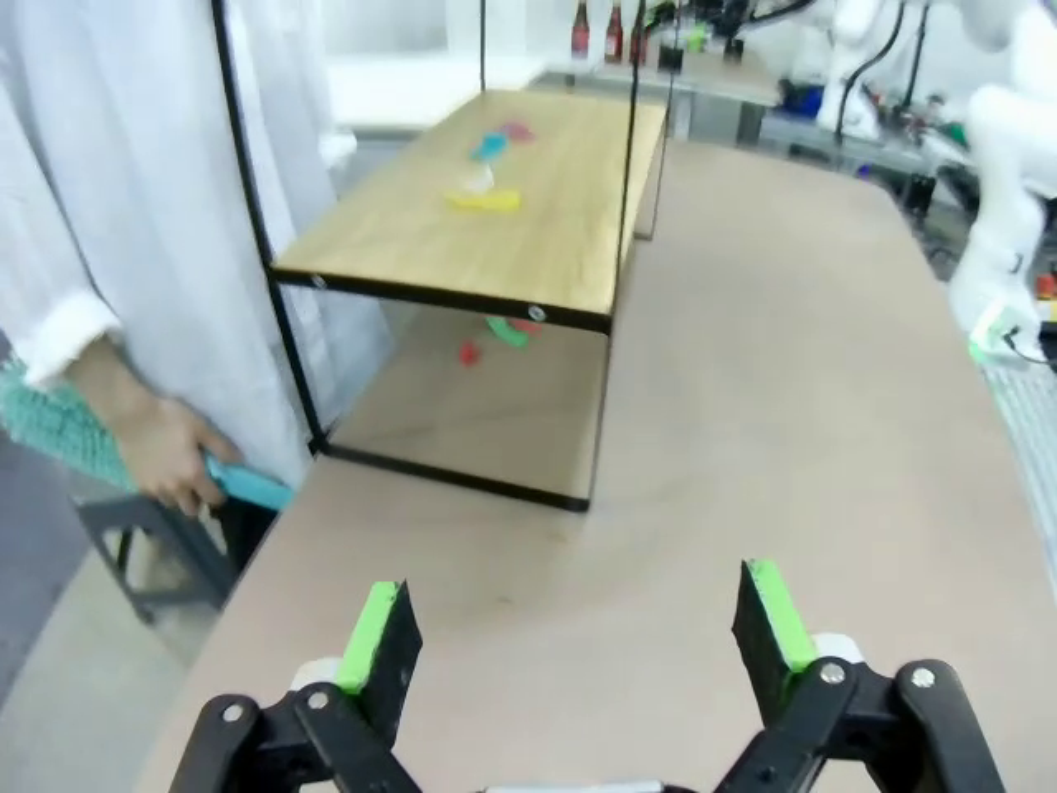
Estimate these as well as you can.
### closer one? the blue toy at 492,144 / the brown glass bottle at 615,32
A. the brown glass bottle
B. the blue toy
B.

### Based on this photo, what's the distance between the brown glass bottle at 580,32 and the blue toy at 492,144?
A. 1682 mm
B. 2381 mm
A.

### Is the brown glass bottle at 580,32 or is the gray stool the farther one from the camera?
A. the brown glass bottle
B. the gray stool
A.

